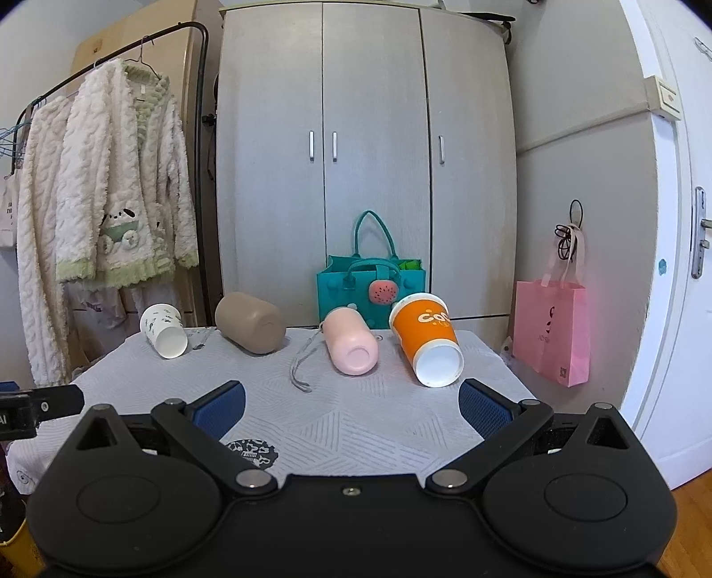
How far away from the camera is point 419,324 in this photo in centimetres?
41.0

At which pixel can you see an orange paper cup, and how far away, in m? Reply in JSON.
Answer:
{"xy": [427, 339], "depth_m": 0.378}

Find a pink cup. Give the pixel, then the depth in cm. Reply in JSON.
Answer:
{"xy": [352, 341], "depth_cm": 39.1}

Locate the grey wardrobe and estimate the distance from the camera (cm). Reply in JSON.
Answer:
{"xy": [365, 156], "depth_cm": 98.3}

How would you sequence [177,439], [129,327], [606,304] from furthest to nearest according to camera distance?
1. [129,327]
2. [606,304]
3. [177,439]

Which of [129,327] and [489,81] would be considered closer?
[489,81]

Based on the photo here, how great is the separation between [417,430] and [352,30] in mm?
1202

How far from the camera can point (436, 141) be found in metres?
0.987

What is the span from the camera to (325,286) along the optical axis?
0.890 m

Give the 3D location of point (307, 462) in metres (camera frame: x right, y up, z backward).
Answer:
(-0.035, -0.128, -0.255)

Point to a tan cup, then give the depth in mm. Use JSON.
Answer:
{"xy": [250, 323], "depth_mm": 439}

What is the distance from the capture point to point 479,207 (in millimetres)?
1066

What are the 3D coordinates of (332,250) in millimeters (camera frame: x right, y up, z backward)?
(-54, 186, -1055)

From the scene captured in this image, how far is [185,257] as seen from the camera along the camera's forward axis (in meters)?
0.937

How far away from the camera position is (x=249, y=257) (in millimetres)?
1034

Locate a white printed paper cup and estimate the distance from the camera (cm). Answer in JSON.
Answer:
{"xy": [163, 330], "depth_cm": 42.2}

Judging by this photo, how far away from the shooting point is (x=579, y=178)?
2.377ft

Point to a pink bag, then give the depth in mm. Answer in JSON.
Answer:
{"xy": [552, 329], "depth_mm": 807}

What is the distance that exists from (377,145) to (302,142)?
239mm

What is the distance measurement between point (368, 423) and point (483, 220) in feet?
3.250

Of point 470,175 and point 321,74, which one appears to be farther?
point 470,175

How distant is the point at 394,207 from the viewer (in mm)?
1038

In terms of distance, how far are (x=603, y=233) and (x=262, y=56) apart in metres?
1.158
